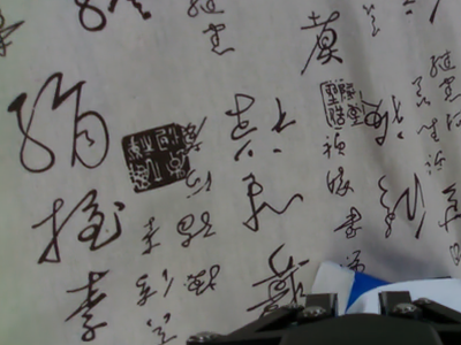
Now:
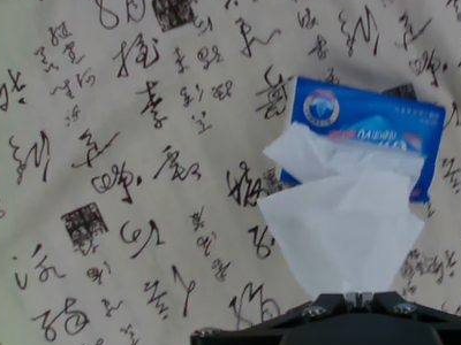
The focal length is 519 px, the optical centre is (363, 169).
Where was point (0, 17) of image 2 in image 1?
out of view
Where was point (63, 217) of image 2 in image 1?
out of view
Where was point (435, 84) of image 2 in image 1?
out of view
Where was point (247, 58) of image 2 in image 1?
[251, 232]
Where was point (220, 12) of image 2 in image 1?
[226, 164]
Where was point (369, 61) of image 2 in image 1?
[407, 245]
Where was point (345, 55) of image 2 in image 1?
[380, 236]
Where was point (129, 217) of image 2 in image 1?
out of view
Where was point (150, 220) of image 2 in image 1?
out of view
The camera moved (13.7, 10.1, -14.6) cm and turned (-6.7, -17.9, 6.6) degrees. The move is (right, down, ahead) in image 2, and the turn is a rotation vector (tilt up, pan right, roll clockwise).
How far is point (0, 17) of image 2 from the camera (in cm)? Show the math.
Match in image 1: out of view, so can't triangulate
Estimated depth ≈ 41.4 cm
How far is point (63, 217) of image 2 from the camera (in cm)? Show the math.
Match in image 1: out of view, so can't triangulate
Estimated depth ≈ 44.5 cm
